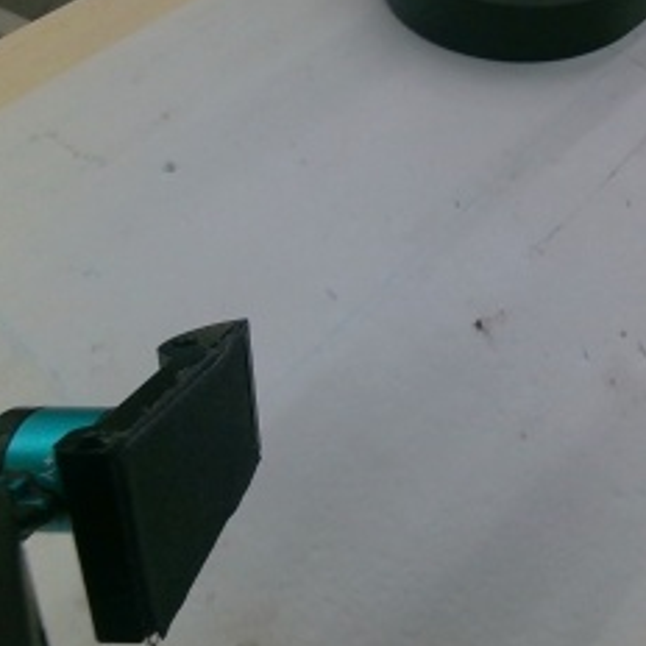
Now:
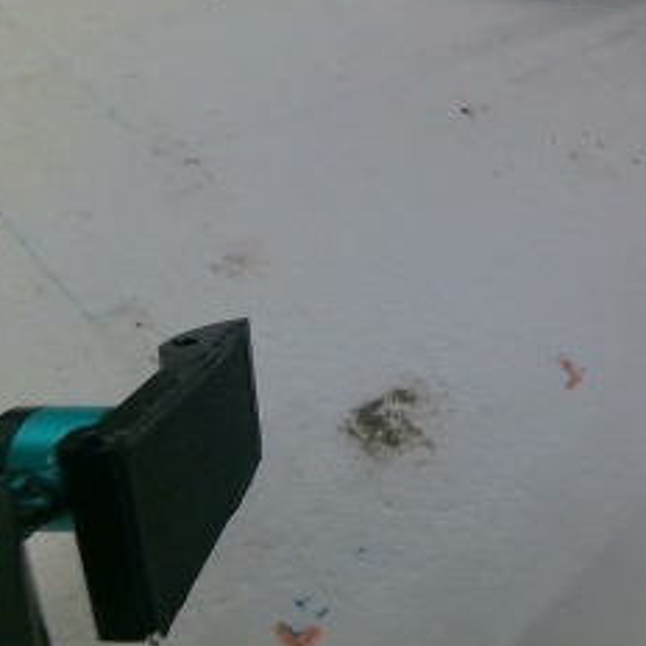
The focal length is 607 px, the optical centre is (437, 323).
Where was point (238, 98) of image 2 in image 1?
hidden
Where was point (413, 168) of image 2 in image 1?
[428, 436]
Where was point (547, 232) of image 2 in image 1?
[591, 520]
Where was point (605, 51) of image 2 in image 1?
[638, 154]
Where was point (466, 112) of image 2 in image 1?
[480, 318]
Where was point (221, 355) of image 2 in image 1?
on the gripper
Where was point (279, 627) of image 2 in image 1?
out of view
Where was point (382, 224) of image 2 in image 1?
[403, 544]
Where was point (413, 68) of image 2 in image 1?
[410, 247]
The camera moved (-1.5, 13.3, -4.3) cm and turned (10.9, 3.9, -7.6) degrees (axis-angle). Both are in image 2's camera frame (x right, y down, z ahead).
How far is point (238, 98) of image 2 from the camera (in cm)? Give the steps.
In image 1: hidden, so can't triangulate
Estimated depth ≈ 25.1 cm
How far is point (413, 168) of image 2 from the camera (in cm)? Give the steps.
In image 1: (428, 436)
Lens distortion: small
Without the rotation = (428, 436) rotated by (-10.9, -3.9, 7.6) degrees = (361, 557)
Parallax in y = 557 - 168 = 389 px
Pixels from centre = 557 - 323 = 234 px
Depth = (focal length · move down - pixels from centre · move ahead) / parallax = (607 · 13.3 - 234 · (-4.3)) / 389 = (8073.1 - (-1006.2)) / 389 = 9079.3 / 389 = 23.3 cm
